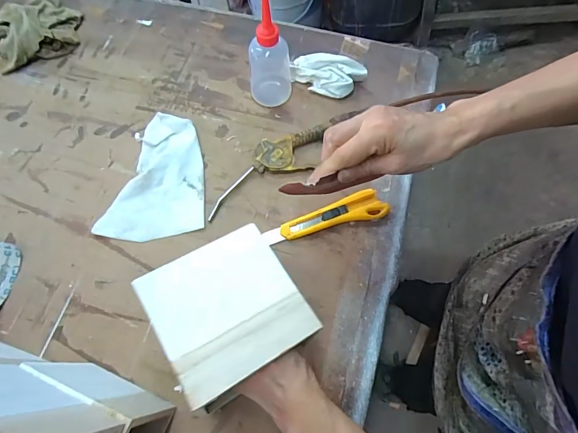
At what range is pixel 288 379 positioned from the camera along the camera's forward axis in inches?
12.44

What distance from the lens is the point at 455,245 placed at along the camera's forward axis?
121.9 centimetres

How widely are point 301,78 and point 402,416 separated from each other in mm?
914

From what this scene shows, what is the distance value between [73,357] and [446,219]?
1108 millimetres

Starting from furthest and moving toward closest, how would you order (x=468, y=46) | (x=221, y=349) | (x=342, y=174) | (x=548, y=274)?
(x=468, y=46) → (x=342, y=174) → (x=221, y=349) → (x=548, y=274)

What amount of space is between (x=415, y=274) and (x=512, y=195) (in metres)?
0.396

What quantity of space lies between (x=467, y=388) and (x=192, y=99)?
21.83 inches

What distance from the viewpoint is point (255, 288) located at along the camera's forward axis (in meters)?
0.332

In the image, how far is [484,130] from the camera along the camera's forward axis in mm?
308

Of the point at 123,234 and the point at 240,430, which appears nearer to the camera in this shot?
the point at 240,430

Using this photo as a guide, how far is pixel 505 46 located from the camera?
1.402 m

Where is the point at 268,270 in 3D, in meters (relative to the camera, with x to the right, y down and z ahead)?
(-0.019, 0.049, 0.342)

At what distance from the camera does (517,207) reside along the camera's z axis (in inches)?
47.21

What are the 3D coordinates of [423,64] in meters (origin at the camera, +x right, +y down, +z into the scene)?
(0.220, -0.249, 0.613)

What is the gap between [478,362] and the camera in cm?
48.7

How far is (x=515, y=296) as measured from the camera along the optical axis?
42.9cm

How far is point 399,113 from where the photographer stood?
311 mm

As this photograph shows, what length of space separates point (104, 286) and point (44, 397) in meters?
0.200

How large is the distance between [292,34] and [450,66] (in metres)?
1.054

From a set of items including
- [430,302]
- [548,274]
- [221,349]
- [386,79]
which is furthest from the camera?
[430,302]

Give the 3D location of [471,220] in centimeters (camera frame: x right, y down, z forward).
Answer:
(59.3, 1.5, 122.0)

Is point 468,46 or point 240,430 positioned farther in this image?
point 468,46

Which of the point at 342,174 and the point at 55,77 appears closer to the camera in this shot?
the point at 342,174
